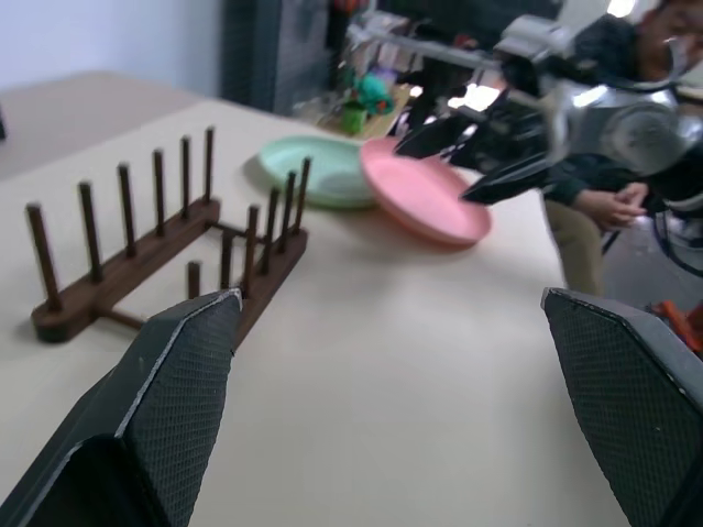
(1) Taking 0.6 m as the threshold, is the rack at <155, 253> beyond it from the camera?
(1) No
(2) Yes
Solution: 1
